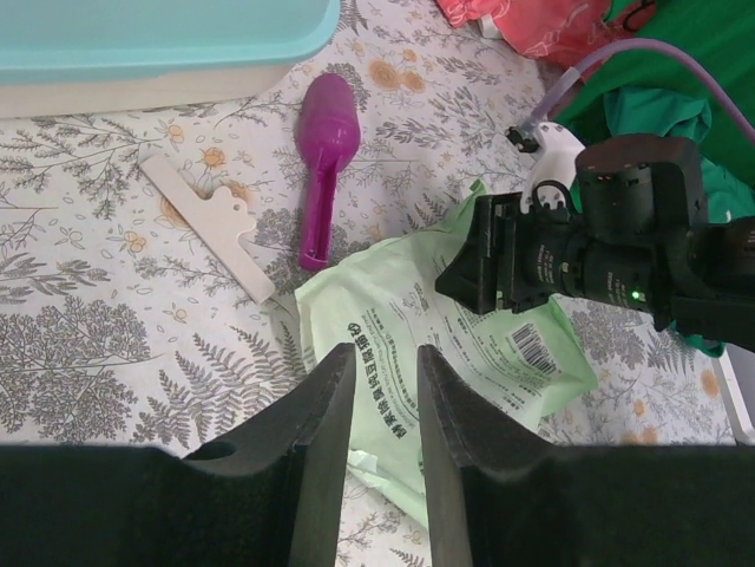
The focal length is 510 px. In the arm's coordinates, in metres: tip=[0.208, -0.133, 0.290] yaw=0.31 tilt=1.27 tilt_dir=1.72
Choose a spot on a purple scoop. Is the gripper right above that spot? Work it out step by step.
Purple scoop: at (327, 136)
Where the gripper would land: (209, 428)
Error right in the picture ~ 0.065 m
Error up in the picture ~ 0.266 m
Picture right, in the arm's axes = (cos(yaw), sin(yaw)) = (cos(0.31), sin(0.31)) = (0.952, 0.305)
Picture up, in the arm's axes = (-sin(yaw), cos(yaw)) = (-0.305, 0.952)
Move = error right * picture right + error up * picture up = 0.065 * (0.952, 0.305) + 0.266 * (-0.305, 0.952) = (-0.019, 0.273) m
Target = tip + move = (0.208, -0.133) + (-0.019, 0.273) = (0.189, 0.140) m
Distance to move = sqrt((-0.019)**2 + 0.273**2) = 0.274 m
Lined up (within 0.02 m)? 0.274 >= 0.02, so no
